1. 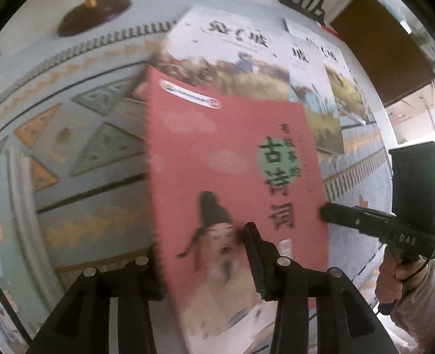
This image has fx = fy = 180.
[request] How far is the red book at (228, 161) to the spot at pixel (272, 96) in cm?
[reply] ~11.3 cm.
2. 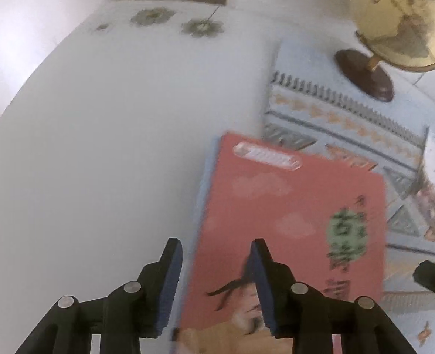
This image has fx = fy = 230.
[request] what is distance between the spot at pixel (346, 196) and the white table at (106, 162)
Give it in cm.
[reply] ~24.0 cm.
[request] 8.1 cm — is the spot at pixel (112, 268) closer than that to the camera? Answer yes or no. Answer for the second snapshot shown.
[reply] No.
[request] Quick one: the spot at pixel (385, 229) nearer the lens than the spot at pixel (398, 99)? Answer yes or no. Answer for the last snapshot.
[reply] Yes.
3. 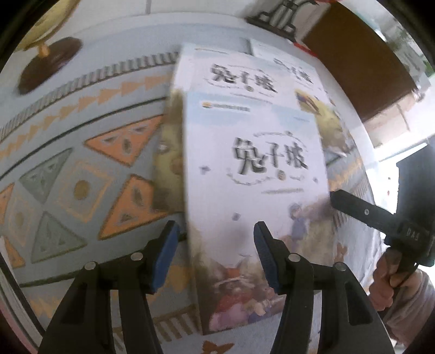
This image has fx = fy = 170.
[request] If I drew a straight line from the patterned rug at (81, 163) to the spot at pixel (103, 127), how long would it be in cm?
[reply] ~3.9 cm.
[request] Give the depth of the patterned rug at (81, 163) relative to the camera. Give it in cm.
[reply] ~11.2 cm.
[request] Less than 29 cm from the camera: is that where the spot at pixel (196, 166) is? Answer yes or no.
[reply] Yes.
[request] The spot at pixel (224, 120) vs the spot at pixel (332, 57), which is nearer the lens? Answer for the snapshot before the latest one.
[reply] The spot at pixel (224, 120).
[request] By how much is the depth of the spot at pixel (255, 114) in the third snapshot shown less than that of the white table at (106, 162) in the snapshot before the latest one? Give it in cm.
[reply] 5.9 cm.
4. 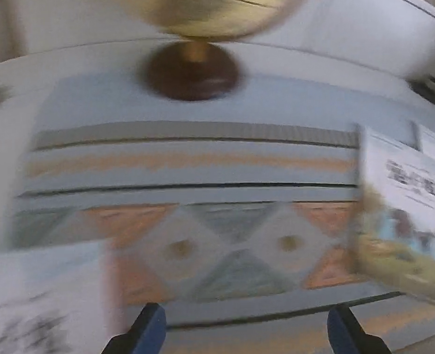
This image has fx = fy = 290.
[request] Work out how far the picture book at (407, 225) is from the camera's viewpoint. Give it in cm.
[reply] ~28.3 cm.
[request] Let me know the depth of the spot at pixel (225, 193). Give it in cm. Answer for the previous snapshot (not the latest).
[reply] ~14.0 cm.
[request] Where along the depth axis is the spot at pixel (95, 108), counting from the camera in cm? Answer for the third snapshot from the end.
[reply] ~25.4 cm.
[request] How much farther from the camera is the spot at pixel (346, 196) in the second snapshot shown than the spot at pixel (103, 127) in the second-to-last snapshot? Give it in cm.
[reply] 5.1 cm.
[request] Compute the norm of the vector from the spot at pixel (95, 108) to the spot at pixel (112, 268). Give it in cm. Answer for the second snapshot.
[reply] ~19.7 cm.
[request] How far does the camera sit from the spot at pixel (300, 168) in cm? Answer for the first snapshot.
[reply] ~15.9 cm.
